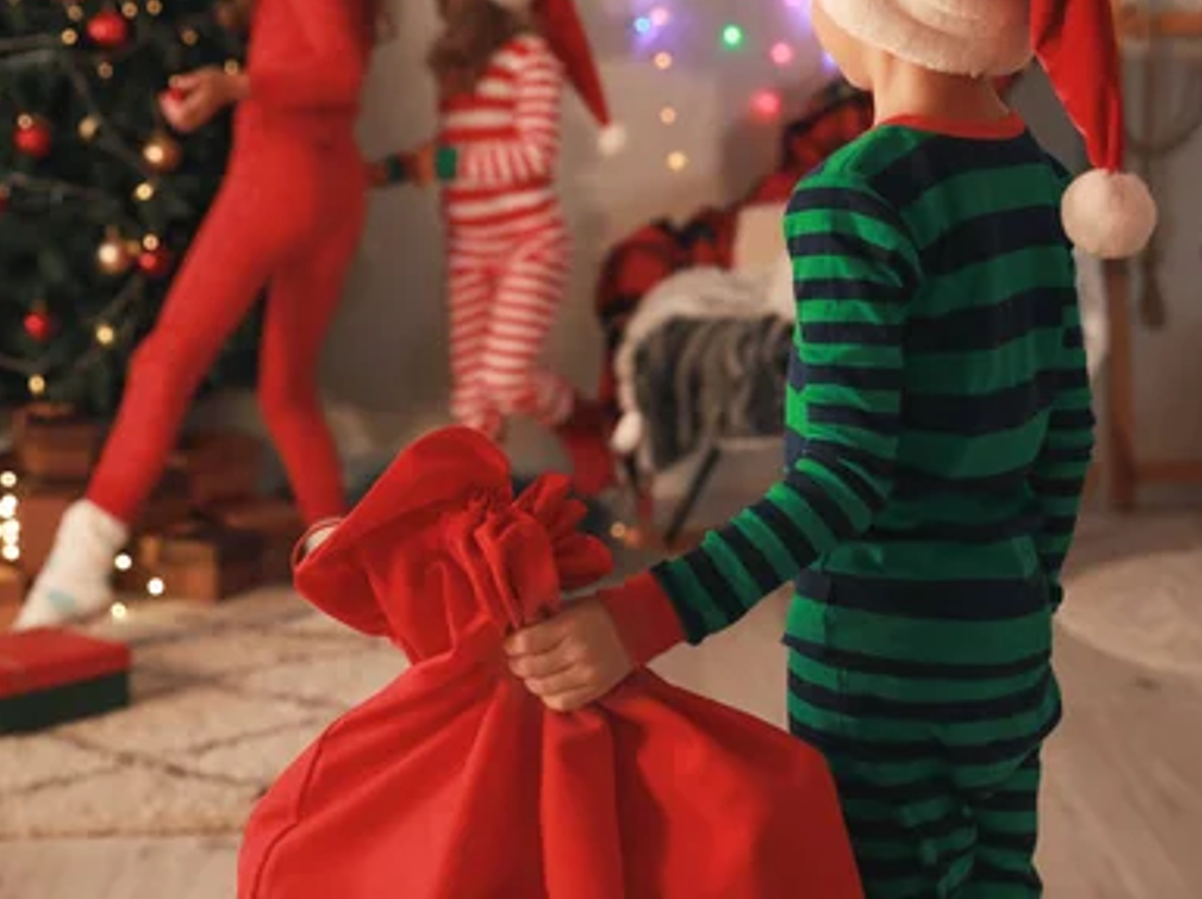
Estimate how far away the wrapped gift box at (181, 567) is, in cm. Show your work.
Endpoints: (117, 568), (261, 579)
True size ≈ 26.6 cm
Size in pixels = sqrt((261 - 117)^2 + (579 - 568)^2) = 144 px
Focal length ≈ 2000 px
Distance from the camera = focal length * true size / size in pixels = 2000 * 26.6 / 144 = 369.4 cm
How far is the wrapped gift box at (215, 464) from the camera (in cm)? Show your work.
Endpoints: (168, 468), (261, 468)
True size ≈ 18.2 cm
Size in pixels = 261 - 168 = 93 px
Distance from the camera = focal length * true size / size in pixels = 2000 * 18.2 / 93 = 391.4 cm
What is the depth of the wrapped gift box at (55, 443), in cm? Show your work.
Endpoints: (15, 439), (104, 439)
True size ≈ 16.4 cm
Size in pixels = 104 - 15 = 89 px
Distance from the camera = focal length * true size / size in pixels = 2000 * 16.4 / 89 = 368.5 cm
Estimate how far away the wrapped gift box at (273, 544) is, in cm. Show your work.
Endpoints: (238, 500), (286, 580)
True size ≈ 18.0 cm
Size in pixels = sqrt((286 - 238)^2 + (580 - 500)^2) = 93 px
Distance from the camera = focal length * true size / size in pixels = 2000 * 18.0 / 93 = 387.1 cm
